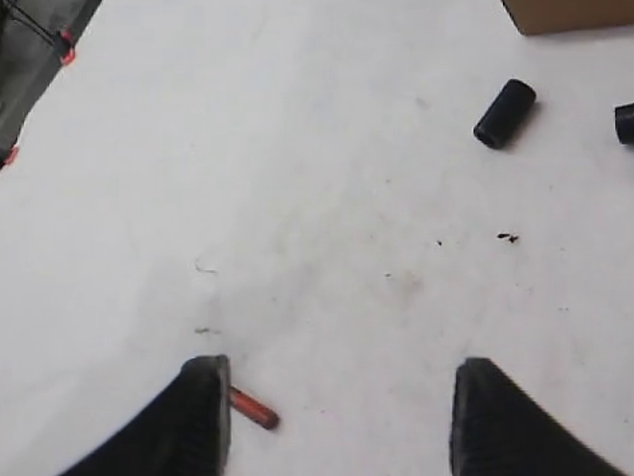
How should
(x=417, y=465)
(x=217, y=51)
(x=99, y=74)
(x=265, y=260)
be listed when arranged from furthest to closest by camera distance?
1. (x=99, y=74)
2. (x=217, y=51)
3. (x=265, y=260)
4. (x=417, y=465)

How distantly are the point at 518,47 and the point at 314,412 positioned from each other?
237 mm

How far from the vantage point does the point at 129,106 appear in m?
0.642

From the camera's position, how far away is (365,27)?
19.17 inches

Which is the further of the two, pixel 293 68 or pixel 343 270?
pixel 293 68

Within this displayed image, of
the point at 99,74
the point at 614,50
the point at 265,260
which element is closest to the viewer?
the point at 614,50

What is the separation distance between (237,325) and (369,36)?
8.96 inches

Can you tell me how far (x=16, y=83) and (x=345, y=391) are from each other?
2804 mm

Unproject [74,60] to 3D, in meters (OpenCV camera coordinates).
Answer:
(-0.280, -0.205, 0.782)

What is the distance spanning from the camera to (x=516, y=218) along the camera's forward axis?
0.327m

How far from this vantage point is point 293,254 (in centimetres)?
40.8

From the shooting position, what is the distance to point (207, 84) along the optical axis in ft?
1.896

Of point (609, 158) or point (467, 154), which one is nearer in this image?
point (609, 158)

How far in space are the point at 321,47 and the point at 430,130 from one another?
15.3 centimetres

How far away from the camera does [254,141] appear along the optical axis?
495 mm

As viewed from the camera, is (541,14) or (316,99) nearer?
(541,14)

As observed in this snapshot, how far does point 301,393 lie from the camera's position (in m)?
0.351

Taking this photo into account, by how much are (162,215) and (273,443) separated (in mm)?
230

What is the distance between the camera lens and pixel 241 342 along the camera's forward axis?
396 millimetres

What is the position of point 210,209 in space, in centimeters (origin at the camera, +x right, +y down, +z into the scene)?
(-7.7, -2.1, 48.3)

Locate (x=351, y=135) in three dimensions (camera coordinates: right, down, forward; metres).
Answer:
(0.022, -0.067, 0.434)

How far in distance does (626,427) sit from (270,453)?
17.3 centimetres

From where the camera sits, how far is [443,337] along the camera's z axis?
31.8 centimetres
